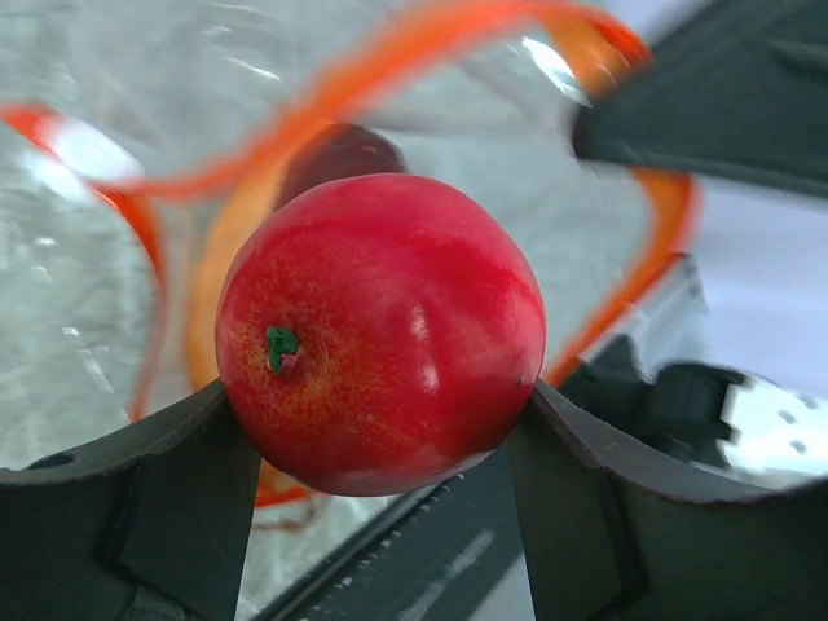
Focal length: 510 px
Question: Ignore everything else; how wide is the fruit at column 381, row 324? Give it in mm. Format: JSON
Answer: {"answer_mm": 70}

